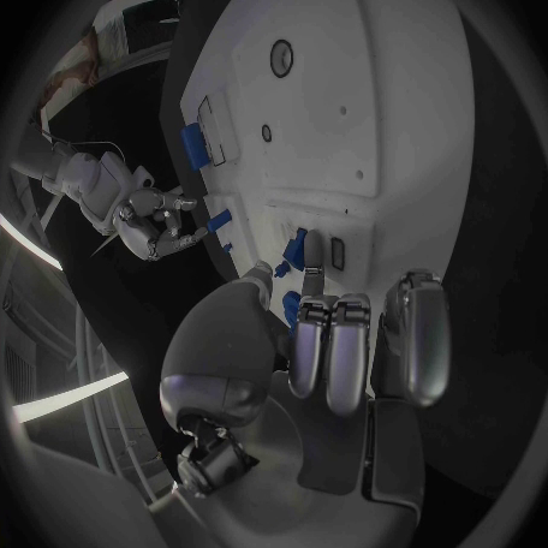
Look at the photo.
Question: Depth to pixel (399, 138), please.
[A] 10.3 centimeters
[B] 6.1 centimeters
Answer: [B]

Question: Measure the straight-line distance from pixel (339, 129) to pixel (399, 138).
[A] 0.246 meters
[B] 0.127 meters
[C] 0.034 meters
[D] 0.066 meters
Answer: [C]

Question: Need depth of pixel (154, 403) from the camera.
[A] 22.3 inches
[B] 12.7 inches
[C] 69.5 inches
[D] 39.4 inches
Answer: [D]

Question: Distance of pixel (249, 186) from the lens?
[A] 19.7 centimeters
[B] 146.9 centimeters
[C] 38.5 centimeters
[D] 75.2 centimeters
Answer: [A]

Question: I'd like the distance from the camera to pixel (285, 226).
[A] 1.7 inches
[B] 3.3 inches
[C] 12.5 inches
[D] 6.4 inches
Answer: [D]

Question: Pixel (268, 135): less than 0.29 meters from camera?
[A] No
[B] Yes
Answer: [B]

